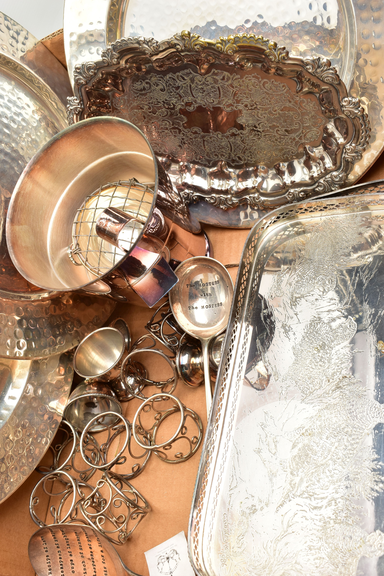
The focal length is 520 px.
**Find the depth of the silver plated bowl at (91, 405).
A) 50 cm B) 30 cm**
A)

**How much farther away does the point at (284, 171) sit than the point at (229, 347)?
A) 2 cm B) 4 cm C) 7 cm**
C)

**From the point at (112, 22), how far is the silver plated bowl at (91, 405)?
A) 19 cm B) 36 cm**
B)

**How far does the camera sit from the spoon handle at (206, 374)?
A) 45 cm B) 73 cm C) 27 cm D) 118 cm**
A)

